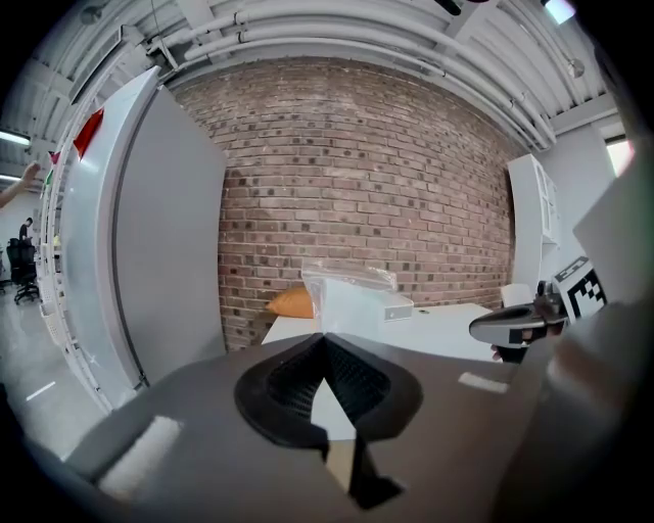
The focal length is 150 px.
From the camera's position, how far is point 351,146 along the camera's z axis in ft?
2.356

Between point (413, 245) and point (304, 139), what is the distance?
82.8 cm

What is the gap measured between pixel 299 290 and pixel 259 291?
257 mm

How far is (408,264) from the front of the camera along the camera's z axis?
0.785 meters

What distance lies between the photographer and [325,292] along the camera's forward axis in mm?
123

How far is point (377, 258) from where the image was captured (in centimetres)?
77.2

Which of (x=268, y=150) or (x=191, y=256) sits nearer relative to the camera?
(x=191, y=256)

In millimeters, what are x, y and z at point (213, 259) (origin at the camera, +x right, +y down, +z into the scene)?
(-516, 4, 627)

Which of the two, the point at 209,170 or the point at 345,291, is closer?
the point at 345,291

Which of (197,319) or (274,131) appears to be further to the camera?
(274,131)

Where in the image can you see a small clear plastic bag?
[349, 288]

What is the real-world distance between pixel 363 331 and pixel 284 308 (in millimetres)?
522

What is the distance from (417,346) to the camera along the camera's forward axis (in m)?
0.432

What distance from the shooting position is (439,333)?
0.499 meters

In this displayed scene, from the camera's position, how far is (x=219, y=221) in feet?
2.327

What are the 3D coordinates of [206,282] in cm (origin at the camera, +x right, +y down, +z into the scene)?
(-51.8, 10.4, 58.2)

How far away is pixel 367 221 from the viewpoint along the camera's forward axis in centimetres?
75.4

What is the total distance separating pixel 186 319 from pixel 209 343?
0.731 feet
